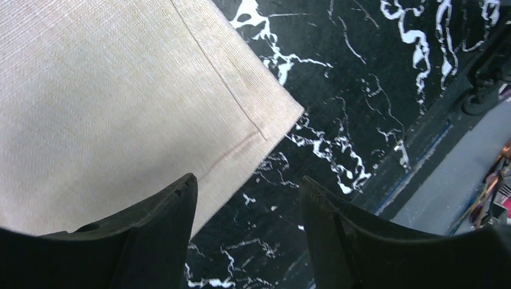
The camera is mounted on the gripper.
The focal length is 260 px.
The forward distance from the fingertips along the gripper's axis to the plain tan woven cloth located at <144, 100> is 37 mm.
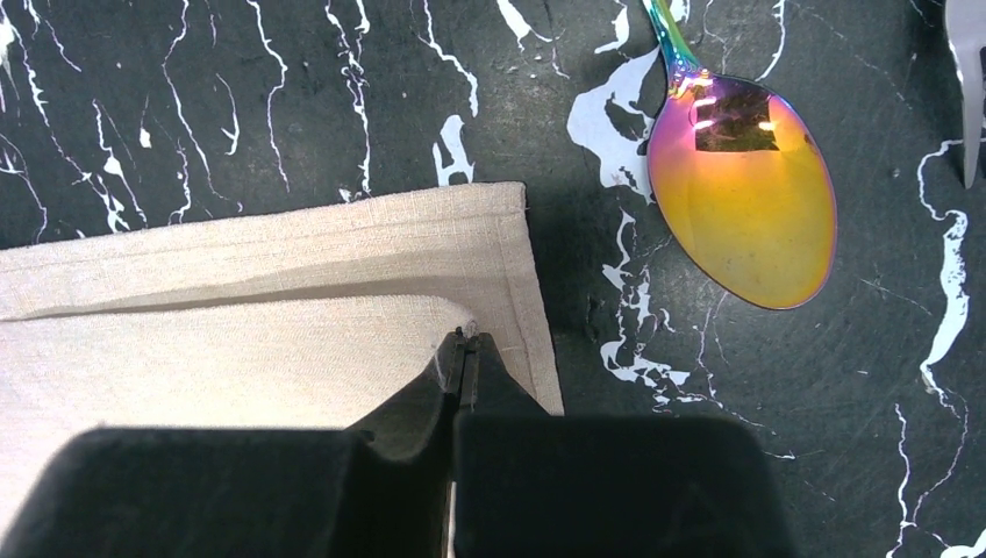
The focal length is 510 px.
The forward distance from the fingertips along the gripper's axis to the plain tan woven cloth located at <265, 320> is 39 mm.
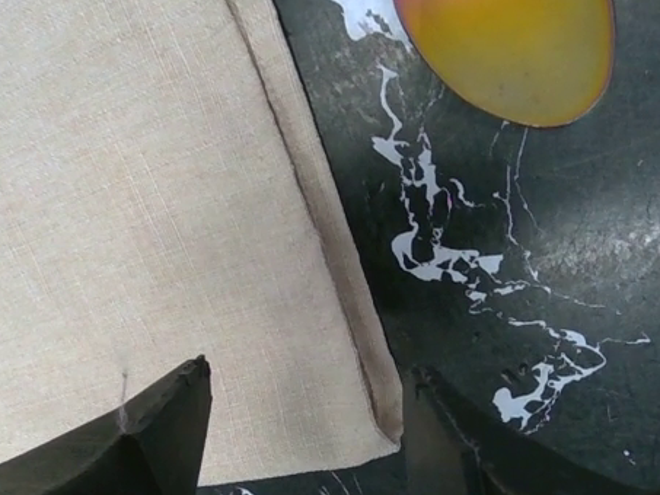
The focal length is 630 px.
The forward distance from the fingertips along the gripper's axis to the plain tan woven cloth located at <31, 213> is 69 mm.
